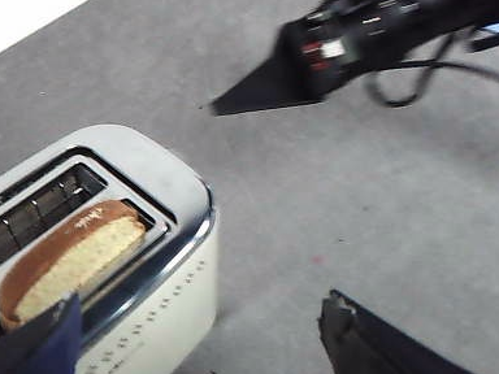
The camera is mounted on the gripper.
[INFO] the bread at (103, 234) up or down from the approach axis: Down.
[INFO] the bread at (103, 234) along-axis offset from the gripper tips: 8.9 in.
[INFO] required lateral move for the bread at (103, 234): Left.
